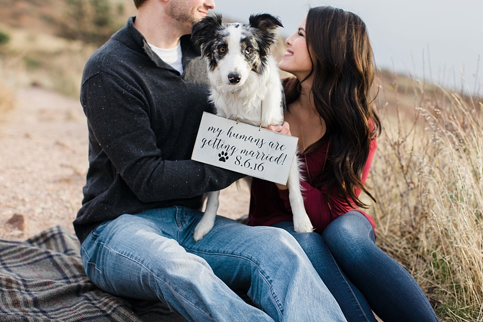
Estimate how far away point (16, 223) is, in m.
3.609
